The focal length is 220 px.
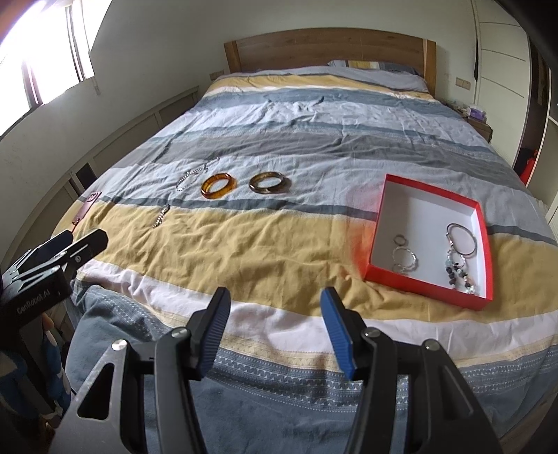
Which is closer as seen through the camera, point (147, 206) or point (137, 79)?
point (147, 206)

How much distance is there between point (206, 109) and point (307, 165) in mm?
950

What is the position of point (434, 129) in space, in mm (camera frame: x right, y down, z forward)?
(608, -406, 582)

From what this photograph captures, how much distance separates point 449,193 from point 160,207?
61.2 centimetres

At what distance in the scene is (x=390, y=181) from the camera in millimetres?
351

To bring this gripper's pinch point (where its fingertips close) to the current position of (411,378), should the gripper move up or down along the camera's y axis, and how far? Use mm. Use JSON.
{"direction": "down", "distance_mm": 18}

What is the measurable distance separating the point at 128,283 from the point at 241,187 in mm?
300

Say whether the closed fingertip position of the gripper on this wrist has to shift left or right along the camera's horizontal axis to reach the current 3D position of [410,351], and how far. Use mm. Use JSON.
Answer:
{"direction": "right", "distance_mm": 53}

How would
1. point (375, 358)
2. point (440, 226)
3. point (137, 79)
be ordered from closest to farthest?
point (375, 358)
point (440, 226)
point (137, 79)

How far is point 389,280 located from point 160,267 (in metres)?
0.351

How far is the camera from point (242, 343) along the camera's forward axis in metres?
0.227

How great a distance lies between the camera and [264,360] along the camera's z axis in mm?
210

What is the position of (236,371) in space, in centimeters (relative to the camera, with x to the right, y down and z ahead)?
(-4.5, 15.3, 20.3)

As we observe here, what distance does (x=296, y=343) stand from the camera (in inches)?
8.85

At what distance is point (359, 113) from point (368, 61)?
1.084 m

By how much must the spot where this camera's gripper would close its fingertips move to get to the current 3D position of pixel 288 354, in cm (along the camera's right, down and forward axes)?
(1.2, 9.7, 8.4)

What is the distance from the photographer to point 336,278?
273mm

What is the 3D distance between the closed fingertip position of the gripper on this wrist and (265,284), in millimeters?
152

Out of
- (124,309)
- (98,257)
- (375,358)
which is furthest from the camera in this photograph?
(98,257)

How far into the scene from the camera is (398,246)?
0.293 meters

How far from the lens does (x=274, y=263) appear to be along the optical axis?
0.290 m

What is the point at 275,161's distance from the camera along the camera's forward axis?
0.491 meters

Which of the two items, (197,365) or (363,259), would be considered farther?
(363,259)

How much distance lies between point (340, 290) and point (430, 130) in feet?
2.441

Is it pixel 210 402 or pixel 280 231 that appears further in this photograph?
pixel 280 231

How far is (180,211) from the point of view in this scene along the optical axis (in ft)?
1.398

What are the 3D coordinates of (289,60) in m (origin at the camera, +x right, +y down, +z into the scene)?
(0.118, -1.492, 1.380)
